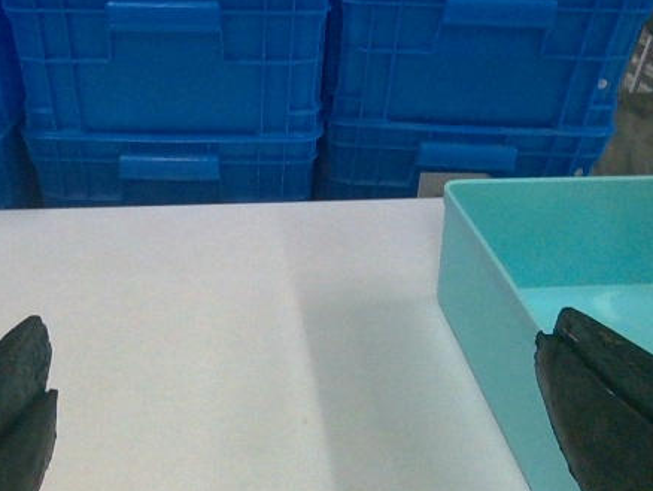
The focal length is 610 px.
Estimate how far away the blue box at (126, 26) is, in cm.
57.1
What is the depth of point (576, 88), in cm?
63.2
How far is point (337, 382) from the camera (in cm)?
40.8
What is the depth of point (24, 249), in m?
0.54
